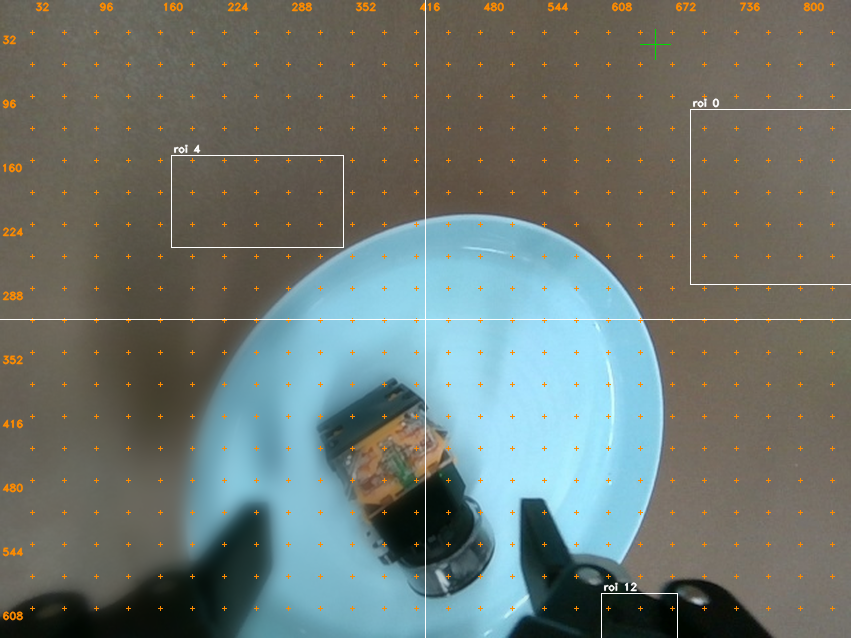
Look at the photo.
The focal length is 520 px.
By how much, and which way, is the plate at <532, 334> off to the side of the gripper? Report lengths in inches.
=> 2.0 in to the right
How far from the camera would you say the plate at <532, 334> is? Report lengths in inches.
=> about 7.9 in
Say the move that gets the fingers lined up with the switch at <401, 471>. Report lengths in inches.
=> 0.1 in to the right; 0.7 in up
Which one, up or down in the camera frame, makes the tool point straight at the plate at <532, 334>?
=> up
